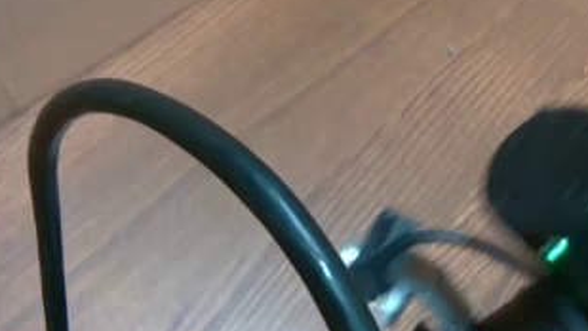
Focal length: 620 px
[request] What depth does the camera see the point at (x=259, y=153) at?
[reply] 63.0 cm
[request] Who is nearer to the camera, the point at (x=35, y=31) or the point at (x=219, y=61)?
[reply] the point at (x=35, y=31)
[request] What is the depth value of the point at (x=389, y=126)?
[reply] 65.4 cm
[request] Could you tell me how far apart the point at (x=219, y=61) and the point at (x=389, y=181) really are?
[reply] 22.5 cm
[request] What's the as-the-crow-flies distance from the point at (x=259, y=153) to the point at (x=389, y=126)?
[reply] 13.9 cm
